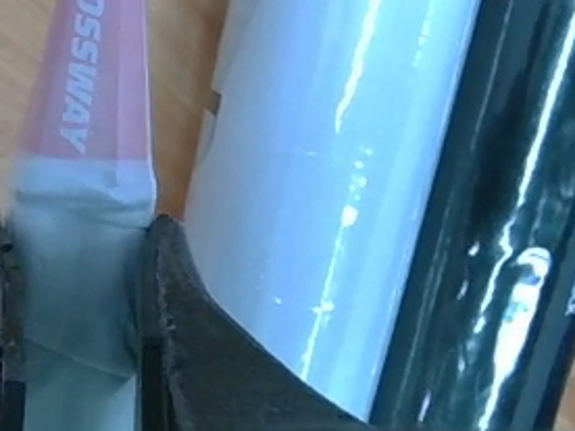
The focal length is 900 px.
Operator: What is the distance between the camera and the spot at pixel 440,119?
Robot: Somewhere near 25.4 cm.
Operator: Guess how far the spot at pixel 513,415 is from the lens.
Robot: The depth is 28.7 cm.
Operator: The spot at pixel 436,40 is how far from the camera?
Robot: 24.1 cm.
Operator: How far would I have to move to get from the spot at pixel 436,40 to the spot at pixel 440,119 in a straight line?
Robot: Approximately 2.3 cm.
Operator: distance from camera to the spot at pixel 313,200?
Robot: Close to 23.8 cm.
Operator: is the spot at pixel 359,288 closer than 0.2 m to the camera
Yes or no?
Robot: No.
